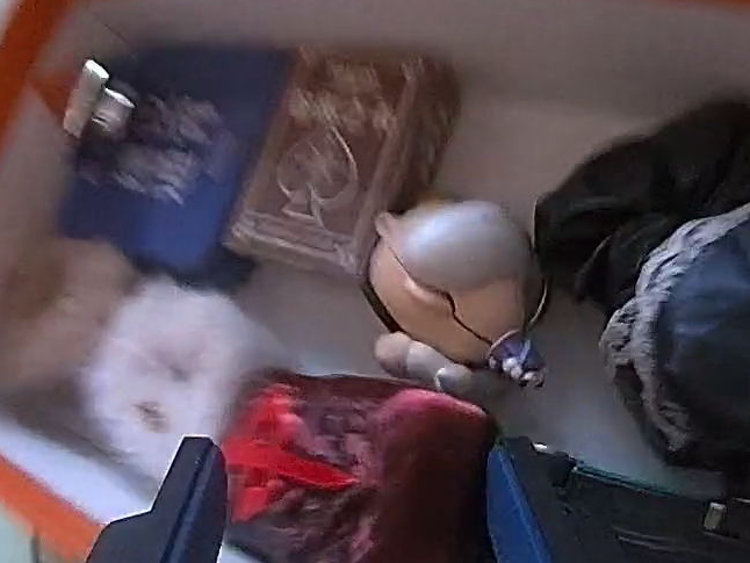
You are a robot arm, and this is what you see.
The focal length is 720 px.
### So how far away from us is the small figurine at [452, 279] in this picture? Reply in plain English.
I'd estimate 14.1 cm.

### How wide should I open the fingers to get around the brown card box at [361, 127]? Reply in plain English.
Maybe 4.2 cm.

### Estimate depth: the dark red pouch at [354, 478]. Reply in plain English.
Looks like 11.0 cm.

### Let me know the depth of the brown card box at [361, 127]. Reply in plain English.
17.2 cm or so.

